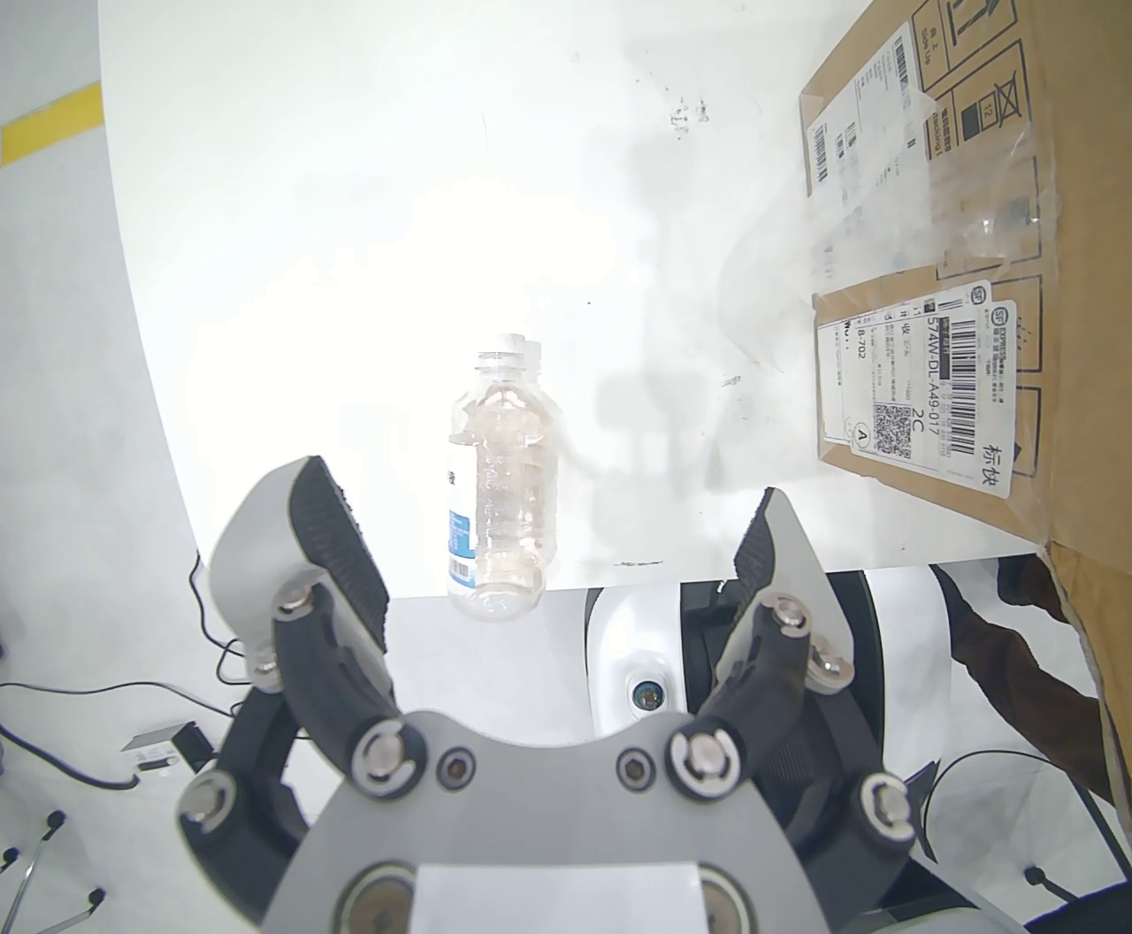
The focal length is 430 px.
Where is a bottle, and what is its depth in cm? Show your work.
Pixel: (500, 442)
Edges: (501, 620), (503, 334)
Span in the image = sqrt((503 - 501)^2 + (620 - 334)^2) = 286 px
Physical span: about 19.1 cm
Depth = focal length * physical span / span in the image = 430 * 19.1 / 286 = 28.7 cm
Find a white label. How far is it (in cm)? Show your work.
Pixel: (462, 455)
Edges: (462, 444), (462, 587)
Span in the image = 587 - 444 = 143 px
Physical span: about 9.1 cm
Depth = focal length * physical span / span in the image = 430 * 9.1 / 143 = 27.4 cm
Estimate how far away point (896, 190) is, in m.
0.196
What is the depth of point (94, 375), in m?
0.993
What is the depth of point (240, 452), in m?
0.325
